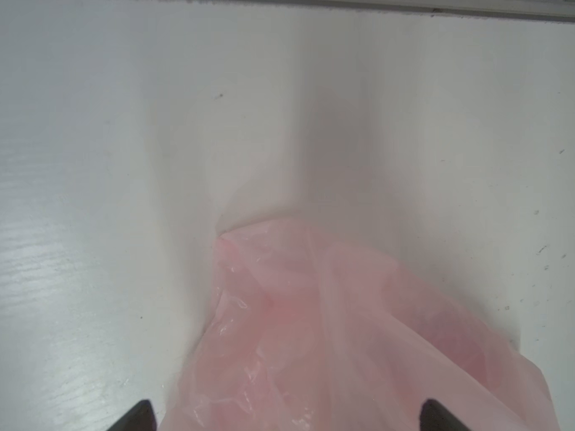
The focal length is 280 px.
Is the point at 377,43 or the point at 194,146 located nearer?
the point at 194,146

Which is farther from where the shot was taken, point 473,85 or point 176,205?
point 473,85

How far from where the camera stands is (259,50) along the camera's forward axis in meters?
0.184

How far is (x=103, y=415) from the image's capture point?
0.151 meters

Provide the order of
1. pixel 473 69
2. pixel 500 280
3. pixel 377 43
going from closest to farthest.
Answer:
1. pixel 377 43
2. pixel 473 69
3. pixel 500 280

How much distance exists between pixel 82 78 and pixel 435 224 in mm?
259

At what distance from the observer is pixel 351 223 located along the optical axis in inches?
8.29

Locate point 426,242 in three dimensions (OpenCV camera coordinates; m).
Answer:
(0.117, 0.022, 0.240)

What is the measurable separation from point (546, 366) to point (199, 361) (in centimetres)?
40.3

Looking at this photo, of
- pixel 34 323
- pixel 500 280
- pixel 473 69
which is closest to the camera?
pixel 34 323

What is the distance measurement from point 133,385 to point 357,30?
26.2cm

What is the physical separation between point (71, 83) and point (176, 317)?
12.9 cm

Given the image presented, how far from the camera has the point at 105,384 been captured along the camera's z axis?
0.151m

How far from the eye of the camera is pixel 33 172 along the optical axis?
14.2 centimetres

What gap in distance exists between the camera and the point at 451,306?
0.255 meters

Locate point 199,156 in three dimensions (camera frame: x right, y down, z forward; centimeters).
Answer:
(-5.2, -3.2, 17.0)

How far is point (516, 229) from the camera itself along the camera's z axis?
28.6 centimetres

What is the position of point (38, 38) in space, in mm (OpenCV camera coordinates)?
(-120, -79, 144)

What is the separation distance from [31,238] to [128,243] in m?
0.044

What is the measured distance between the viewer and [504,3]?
0.915 ft

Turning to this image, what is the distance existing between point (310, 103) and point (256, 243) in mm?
94

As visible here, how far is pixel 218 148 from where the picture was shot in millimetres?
175

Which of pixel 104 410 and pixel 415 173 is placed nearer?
pixel 104 410
